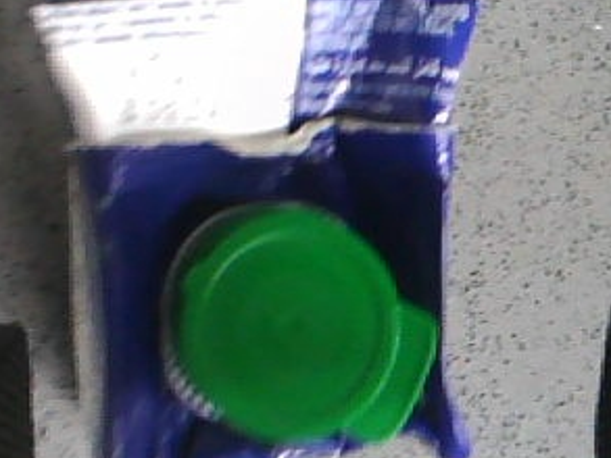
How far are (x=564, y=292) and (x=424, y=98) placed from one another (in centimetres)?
22.5

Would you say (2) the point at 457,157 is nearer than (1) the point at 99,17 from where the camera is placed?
No

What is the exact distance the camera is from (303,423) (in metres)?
0.145

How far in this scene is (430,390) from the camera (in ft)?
0.516

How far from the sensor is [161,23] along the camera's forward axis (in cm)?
15.2

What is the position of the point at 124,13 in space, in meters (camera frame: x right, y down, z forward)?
(-0.027, -0.032, 0.150)

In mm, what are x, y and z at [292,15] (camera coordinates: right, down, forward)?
(-2, -33, 157)

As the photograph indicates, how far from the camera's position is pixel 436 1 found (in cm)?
15.1

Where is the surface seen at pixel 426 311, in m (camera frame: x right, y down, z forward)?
(0.018, 0.012, 0.151)

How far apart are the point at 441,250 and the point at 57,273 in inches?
8.35

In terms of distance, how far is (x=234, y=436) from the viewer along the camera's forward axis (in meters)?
0.158

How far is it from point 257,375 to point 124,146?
0.126 ft

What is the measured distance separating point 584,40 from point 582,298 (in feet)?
0.317

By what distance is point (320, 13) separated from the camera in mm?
158

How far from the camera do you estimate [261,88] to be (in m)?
0.159

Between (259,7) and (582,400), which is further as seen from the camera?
(582,400)

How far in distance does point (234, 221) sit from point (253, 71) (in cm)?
2.4

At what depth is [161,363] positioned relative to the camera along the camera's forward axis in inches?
6.20

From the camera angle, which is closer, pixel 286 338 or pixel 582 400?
pixel 286 338

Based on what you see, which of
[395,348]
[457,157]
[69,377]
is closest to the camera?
[395,348]

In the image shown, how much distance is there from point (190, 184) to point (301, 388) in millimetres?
35

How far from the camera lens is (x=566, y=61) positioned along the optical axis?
1.228ft

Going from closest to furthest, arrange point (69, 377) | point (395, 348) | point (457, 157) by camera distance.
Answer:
point (395, 348)
point (69, 377)
point (457, 157)
